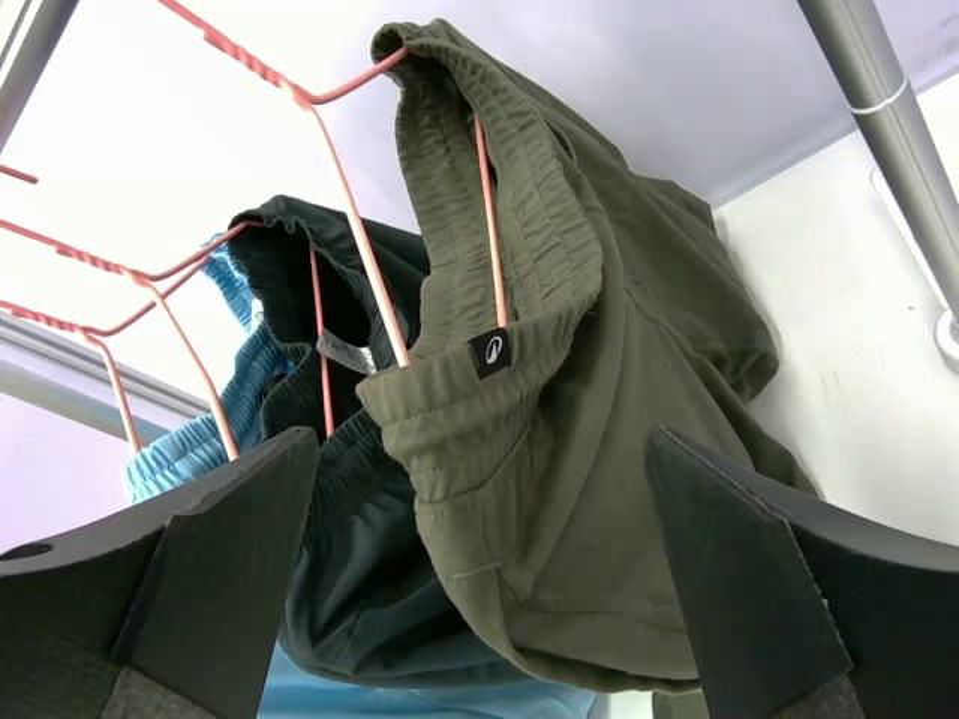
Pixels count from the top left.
Q: the olive shorts near x=598, y=388 less than 50 millimetres from the end effector fingertips
A: Yes B: No
A: B
Q: how far from the navy shorts near x=360, y=569 are the gripper tips right now
A: 165 millimetres B: 73 millimetres C: 110 millimetres
A: A
